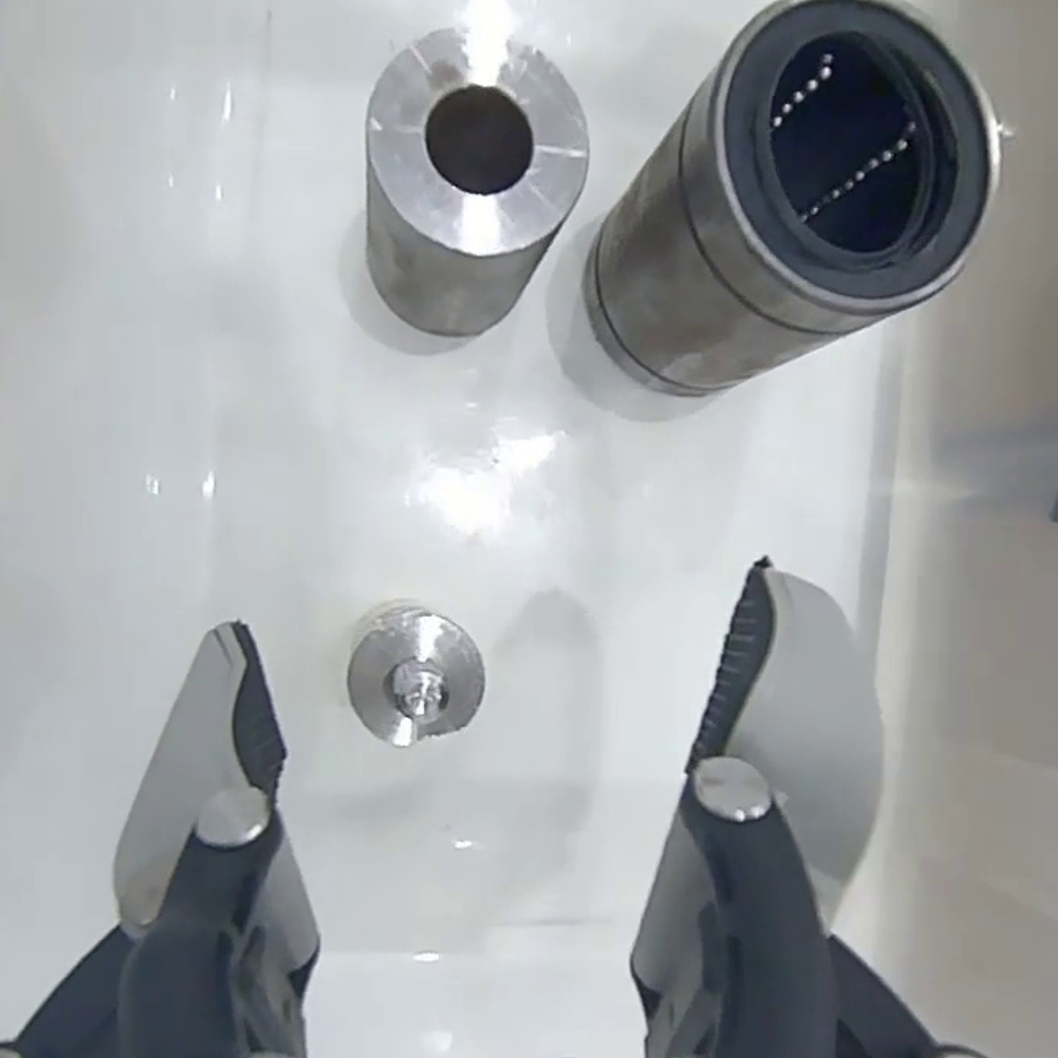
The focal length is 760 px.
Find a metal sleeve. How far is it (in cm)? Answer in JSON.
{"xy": [461, 199], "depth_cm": 12.5}
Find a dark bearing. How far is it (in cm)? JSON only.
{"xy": [790, 212], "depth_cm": 11.2}
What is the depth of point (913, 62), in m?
0.115
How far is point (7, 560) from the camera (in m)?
0.165
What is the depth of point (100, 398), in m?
0.165
